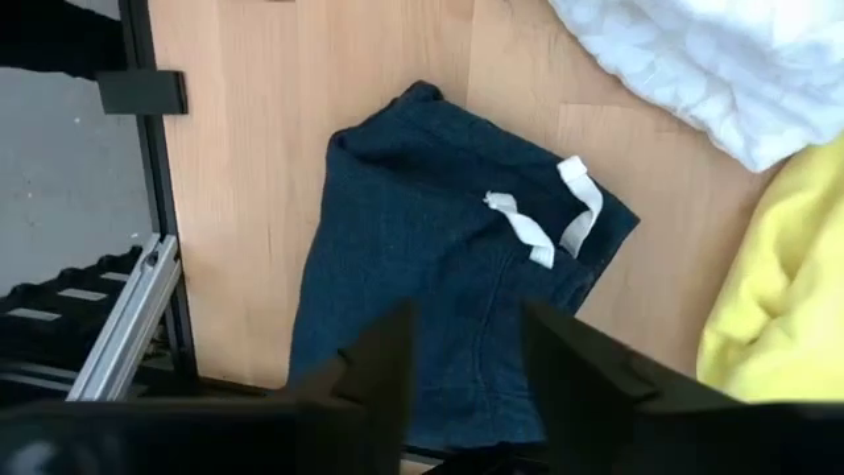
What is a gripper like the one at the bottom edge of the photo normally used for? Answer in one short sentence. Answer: It is used to grasp and hold objects.
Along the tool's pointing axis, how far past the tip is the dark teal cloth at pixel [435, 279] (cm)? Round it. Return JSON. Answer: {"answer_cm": 11}
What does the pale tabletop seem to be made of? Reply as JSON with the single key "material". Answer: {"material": "wood"}
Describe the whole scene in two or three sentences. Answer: A dark blue piece of fabric with two white strips on it lies on a light surface, with black gripper fingers blurred in front of it. White and bright yellow fabrics sit along the right side. On the left, beyond the edge of the surface, there are a silver metal bar, some black parts and a grey area.
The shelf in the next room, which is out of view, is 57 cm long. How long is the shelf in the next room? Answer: 57 cm long
